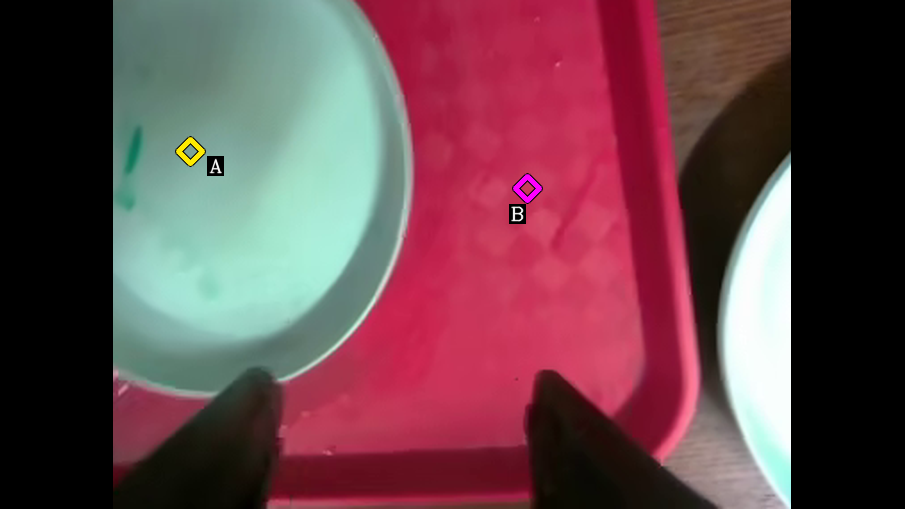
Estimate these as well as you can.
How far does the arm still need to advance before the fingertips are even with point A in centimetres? Projected onto the approach axis, the distance from the fingertips to point A comes to 15.4 centimeters.
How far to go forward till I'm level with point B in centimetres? The fingertips would draw even with point B after a forward move of 12.5 centimeters.
